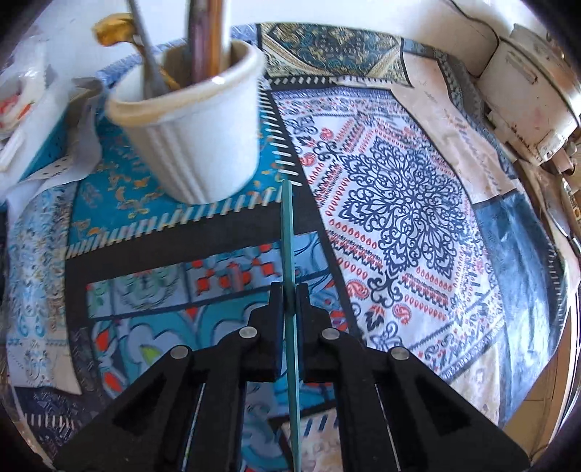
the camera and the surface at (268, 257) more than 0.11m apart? yep
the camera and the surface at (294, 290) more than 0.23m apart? nope
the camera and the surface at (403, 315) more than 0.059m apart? yep
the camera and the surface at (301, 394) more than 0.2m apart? nope
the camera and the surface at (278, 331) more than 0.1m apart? nope
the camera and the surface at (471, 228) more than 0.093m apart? yep
